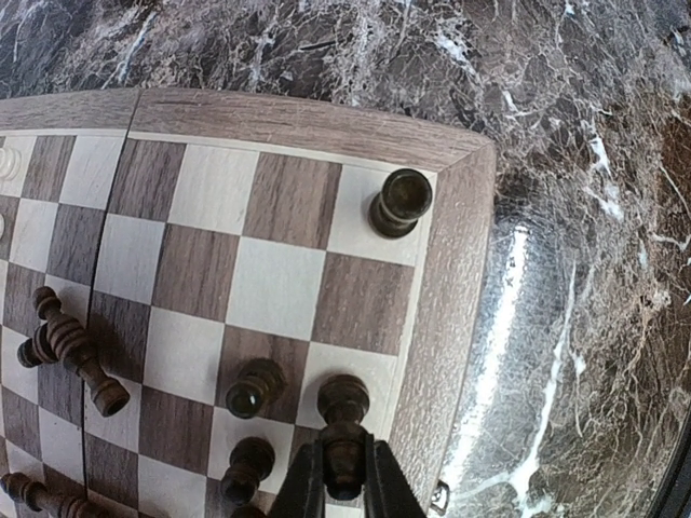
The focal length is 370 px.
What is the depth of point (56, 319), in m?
0.109
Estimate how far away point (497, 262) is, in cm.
14.6
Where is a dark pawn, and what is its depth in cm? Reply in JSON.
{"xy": [253, 458], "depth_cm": 10.9}
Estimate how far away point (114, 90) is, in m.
0.130
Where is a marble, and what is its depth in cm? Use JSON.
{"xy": [577, 396], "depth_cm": 14.0}
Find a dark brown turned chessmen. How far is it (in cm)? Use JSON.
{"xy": [404, 200], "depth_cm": 9.3}
